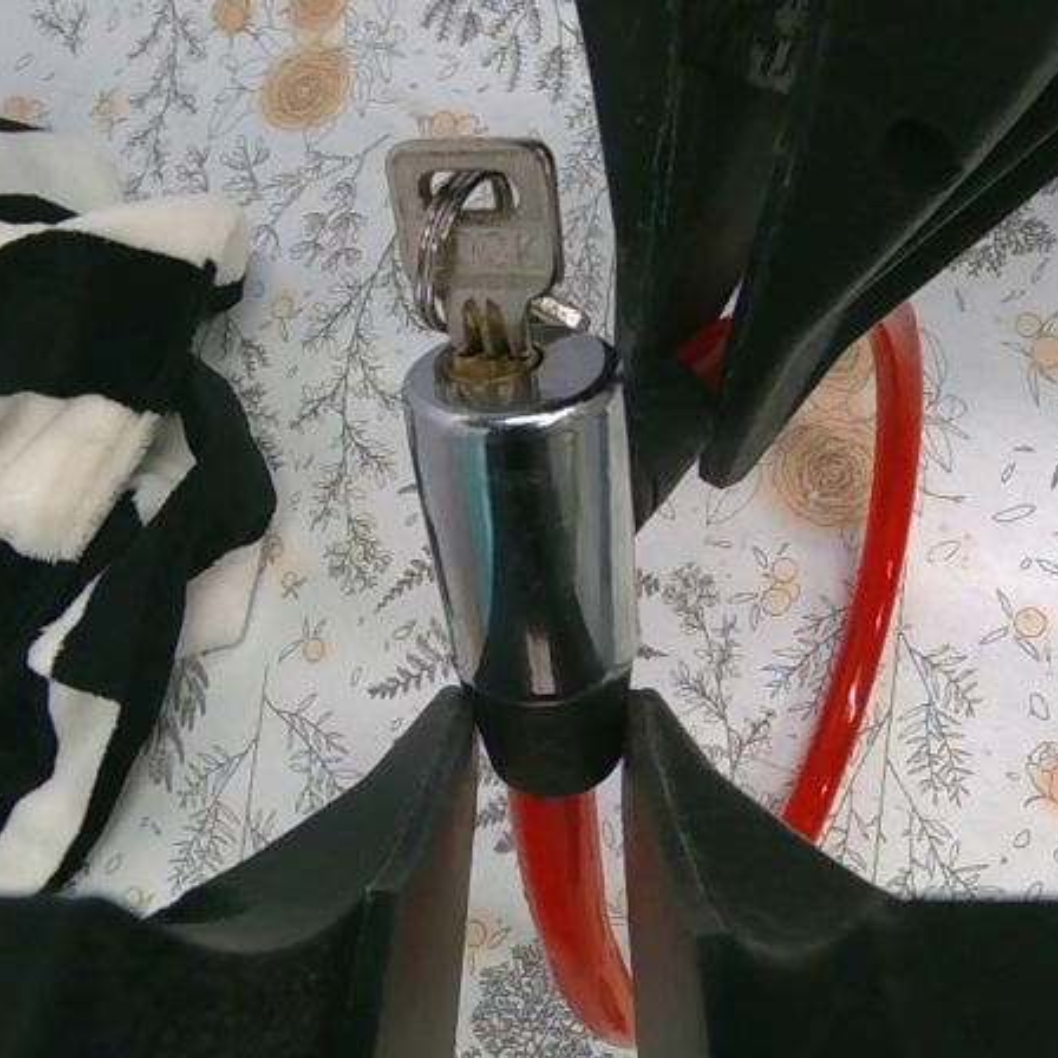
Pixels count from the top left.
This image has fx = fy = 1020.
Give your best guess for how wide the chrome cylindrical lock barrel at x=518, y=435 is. 2.3 cm
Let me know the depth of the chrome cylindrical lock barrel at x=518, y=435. 10.5 cm
